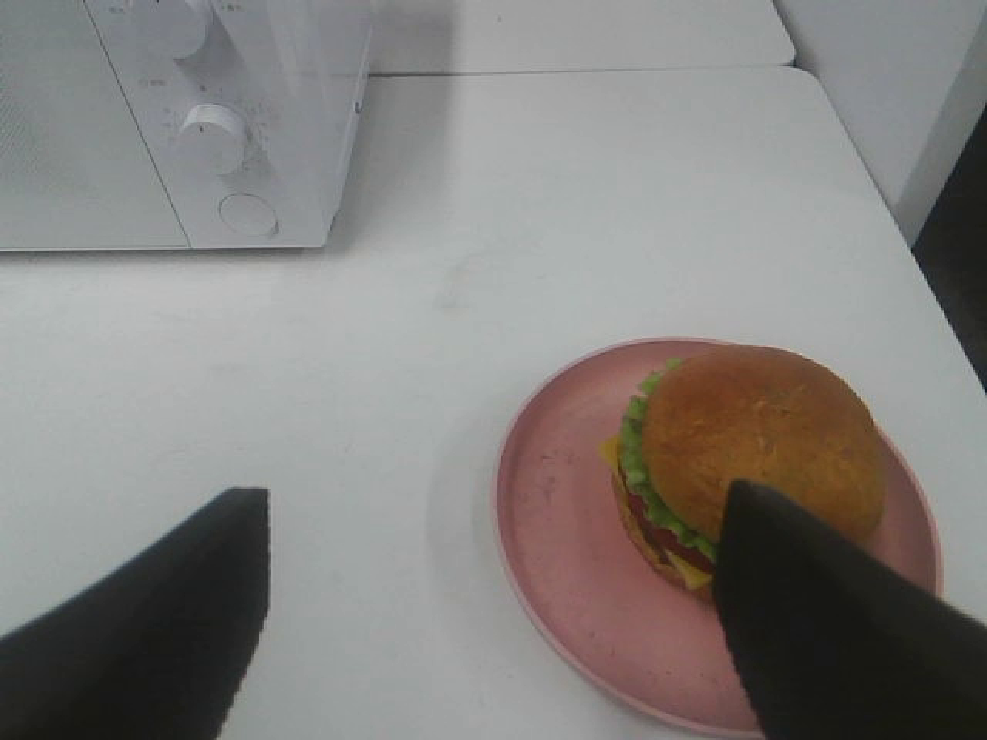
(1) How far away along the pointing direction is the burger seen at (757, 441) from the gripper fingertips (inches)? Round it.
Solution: 7 inches
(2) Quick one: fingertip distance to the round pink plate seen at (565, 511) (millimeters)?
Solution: 290 millimeters
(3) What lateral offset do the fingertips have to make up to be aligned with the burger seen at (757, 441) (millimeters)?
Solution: Right 110 millimeters
